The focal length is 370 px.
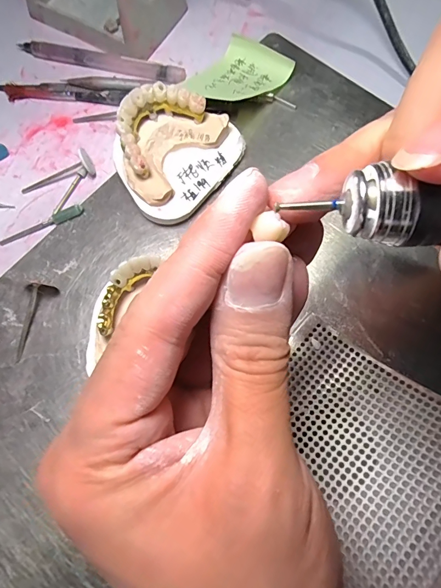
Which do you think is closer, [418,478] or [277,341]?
[277,341]

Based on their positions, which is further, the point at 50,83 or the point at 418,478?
the point at 50,83

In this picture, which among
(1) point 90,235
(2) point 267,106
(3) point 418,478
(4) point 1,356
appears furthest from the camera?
(2) point 267,106

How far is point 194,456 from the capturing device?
0.10 meters

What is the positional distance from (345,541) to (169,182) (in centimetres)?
20.1

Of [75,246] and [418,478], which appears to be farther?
[75,246]

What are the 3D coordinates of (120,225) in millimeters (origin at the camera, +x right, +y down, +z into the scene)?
(-61, -42, 231)

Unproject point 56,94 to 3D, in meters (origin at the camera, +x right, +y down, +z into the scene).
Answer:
(-0.112, -0.136, 0.255)

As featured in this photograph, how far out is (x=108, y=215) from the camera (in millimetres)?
233

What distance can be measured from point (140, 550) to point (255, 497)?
2.9 cm

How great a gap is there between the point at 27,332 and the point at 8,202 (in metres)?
0.09

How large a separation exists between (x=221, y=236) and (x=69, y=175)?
19.5 cm

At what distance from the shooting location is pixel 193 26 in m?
0.28

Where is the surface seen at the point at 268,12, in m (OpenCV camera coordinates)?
(0.036, -0.210, 0.280)

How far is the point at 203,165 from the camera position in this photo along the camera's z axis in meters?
0.23

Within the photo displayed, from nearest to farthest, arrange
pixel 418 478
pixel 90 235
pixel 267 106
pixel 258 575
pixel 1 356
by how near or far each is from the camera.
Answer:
pixel 258 575, pixel 418 478, pixel 1 356, pixel 90 235, pixel 267 106

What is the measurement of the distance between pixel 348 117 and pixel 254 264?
0.697 ft

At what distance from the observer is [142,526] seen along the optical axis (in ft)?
0.28

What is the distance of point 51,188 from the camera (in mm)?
240

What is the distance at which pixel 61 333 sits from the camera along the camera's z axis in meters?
0.21

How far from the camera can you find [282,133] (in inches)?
9.77

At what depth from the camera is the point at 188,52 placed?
10.63 inches

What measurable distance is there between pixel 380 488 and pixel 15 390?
0.19m
